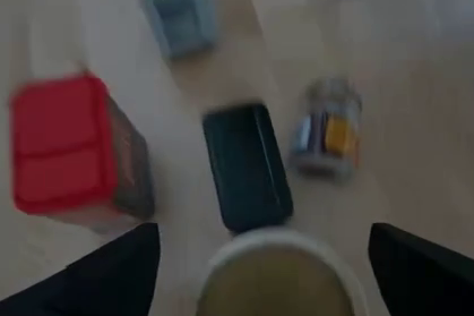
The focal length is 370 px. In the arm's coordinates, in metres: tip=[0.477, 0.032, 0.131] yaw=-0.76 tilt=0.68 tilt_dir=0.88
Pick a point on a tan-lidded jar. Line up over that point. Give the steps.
Tan-lidded jar: pixel (282, 309)
Where the gripper would land: (263, 245)
Offset right in the image ≈ 0.006 m
Offset up in the image ≈ -0.021 m
Image right, in the arm's axes = (cos(yaw), sin(yaw)) = (cos(-0.76), sin(-0.76)) = (0.725, -0.689)
Image up, in the arm's axes = (-sin(yaw), cos(yaw)) = (0.689, 0.725)
Move = offset right × image right + offset up × image up = 0.006 × (0.725, -0.689) + (-0.021) × (0.689, 0.725) = (-0.010, -0.019) m
Target = tip + move = (0.477, 0.032) + (-0.010, -0.019) = (0.467, 0.013) m
Length of the move = √((-0.010)² + (-0.019)²) = 0.021 m
Lined up to begin with (within 0.02 m)? 0.021 ≥ 0.02, so no
